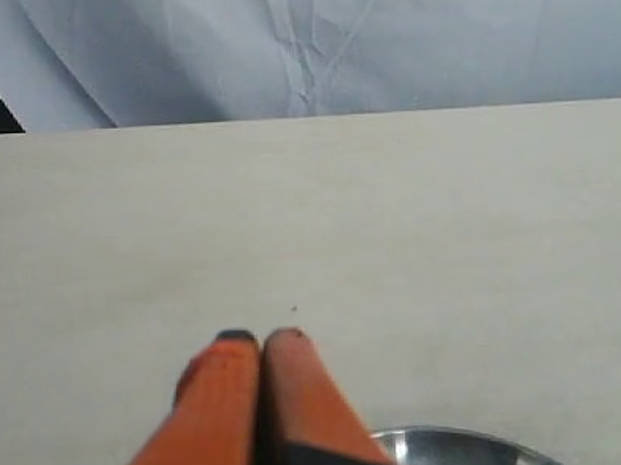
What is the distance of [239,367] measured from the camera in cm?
10.1

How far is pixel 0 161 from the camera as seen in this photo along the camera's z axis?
662 mm

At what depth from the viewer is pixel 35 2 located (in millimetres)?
767

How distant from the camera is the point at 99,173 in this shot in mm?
654

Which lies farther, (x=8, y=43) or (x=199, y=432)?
(x=8, y=43)

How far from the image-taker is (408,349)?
1.763 ft

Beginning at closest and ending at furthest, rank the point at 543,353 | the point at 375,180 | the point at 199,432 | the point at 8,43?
1. the point at 199,432
2. the point at 543,353
3. the point at 375,180
4. the point at 8,43

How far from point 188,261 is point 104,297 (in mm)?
68

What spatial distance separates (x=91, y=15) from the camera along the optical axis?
0.770 meters

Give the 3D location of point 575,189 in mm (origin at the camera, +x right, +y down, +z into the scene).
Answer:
(216, -36, 660)

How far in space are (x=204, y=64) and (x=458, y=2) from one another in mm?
265

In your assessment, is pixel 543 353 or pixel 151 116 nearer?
pixel 543 353

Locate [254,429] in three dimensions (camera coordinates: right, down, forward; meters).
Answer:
(-0.006, 0.022, 0.090)

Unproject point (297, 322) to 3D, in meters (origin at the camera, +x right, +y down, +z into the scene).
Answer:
(-0.009, 0.063, 0.550)

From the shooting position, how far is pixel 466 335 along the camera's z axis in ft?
1.798

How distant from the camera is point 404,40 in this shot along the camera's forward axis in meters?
0.806

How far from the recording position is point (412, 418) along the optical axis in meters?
0.502

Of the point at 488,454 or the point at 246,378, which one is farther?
the point at 488,454

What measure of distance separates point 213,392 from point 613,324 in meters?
0.517

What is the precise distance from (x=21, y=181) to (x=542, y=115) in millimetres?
469

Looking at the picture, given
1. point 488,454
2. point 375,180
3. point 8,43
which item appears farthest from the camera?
point 8,43

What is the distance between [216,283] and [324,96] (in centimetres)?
33.9

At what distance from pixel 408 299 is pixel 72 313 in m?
0.239
